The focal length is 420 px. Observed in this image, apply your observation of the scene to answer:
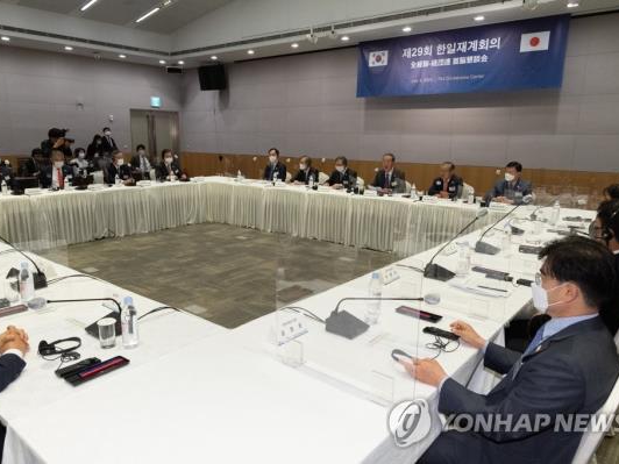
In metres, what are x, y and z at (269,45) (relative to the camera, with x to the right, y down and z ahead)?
(-0.81, -3.73, 8.45)

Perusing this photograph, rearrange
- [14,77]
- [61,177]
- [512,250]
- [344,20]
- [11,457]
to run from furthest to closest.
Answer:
1. [14,77]
2. [344,20]
3. [61,177]
4. [512,250]
5. [11,457]

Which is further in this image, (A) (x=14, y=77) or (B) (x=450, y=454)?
(A) (x=14, y=77)

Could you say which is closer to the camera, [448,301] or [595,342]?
[595,342]

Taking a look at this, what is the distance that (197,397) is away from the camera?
4.42 feet

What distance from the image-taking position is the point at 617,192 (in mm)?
3356

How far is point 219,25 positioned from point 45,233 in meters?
6.80

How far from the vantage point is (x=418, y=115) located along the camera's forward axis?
25.4 ft

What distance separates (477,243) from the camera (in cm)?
325

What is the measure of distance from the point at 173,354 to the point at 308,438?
68 centimetres

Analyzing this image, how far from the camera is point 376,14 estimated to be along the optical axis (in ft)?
22.4

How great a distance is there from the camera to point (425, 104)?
7.63m

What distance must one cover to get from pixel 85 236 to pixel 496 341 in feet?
17.8

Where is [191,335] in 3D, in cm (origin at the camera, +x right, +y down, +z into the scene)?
(-51, 45, 182)

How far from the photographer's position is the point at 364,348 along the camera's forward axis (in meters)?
1.72

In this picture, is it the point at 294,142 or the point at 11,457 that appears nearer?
the point at 11,457

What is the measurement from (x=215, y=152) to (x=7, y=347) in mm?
9992

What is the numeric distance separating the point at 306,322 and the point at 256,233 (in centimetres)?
464

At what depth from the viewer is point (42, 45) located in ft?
27.4

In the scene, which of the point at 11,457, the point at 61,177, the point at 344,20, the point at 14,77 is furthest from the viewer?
the point at 14,77

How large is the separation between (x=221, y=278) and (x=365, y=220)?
2.05m

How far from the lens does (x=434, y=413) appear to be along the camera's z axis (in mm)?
1436

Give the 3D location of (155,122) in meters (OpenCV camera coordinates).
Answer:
(-4.23, -2.99, 11.43)
